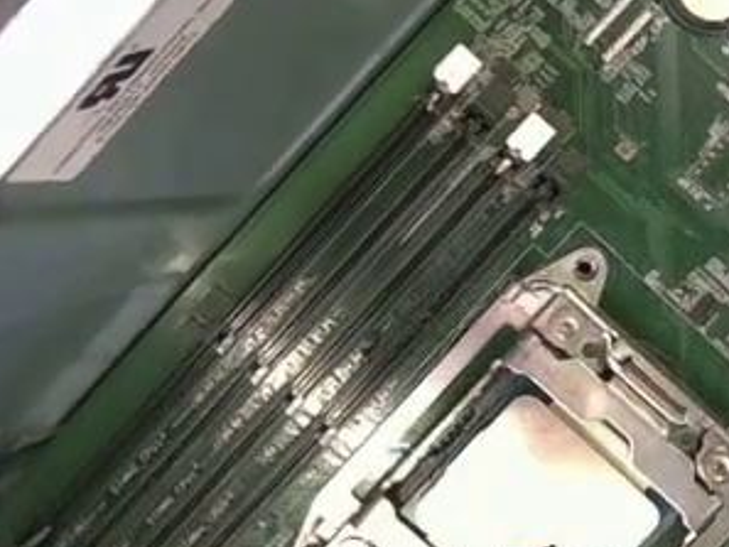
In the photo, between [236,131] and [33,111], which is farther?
[236,131]

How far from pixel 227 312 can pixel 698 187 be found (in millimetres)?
110

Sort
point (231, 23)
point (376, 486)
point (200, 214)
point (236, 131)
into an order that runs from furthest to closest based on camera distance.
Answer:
point (376, 486), point (200, 214), point (236, 131), point (231, 23)

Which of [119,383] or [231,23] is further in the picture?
[119,383]

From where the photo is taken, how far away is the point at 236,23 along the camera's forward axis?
4.93 inches

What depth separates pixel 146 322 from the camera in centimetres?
23.2

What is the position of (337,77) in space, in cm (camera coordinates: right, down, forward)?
(-0.5, -4.0, 20.0)

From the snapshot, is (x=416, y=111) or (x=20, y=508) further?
(x=20, y=508)

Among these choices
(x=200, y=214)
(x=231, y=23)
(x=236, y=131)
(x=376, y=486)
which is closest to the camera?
(x=231, y=23)

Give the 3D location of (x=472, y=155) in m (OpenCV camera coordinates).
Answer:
(0.024, -0.026, 0.212)

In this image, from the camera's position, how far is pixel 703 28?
0.679 ft

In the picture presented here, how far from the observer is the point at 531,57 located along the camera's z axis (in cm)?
21.3

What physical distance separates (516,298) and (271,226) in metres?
0.06

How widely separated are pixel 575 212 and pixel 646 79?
0.111 ft

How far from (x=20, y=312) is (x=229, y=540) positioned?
0.10m

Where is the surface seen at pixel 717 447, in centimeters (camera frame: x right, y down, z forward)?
(8.0, 3.9, 21.2)

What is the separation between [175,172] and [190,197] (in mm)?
19

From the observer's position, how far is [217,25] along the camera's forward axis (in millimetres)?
120

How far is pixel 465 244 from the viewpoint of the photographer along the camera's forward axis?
8.56 inches

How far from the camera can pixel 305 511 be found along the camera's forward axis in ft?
0.75

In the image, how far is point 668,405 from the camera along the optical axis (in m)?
0.21

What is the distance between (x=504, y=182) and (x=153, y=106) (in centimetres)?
10.4

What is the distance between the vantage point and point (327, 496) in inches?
8.99
